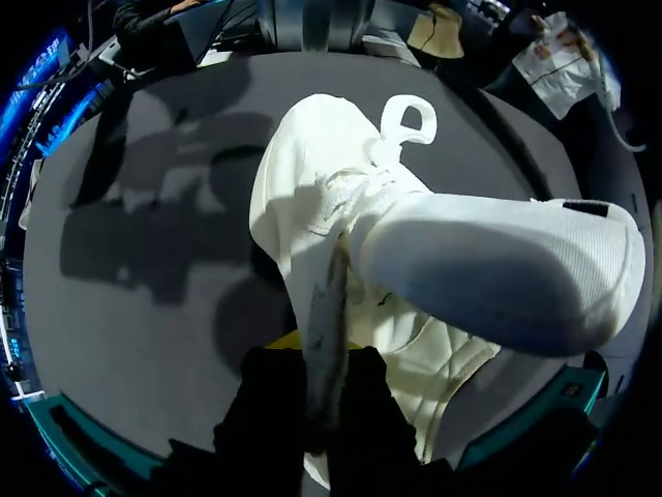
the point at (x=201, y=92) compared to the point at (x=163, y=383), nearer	The point at (x=163, y=383)
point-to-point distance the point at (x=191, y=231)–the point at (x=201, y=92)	211mm
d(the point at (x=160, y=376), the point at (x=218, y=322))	108mm
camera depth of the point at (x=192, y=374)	161mm
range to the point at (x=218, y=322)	174mm
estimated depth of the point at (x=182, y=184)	191mm
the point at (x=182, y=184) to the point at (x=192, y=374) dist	195mm
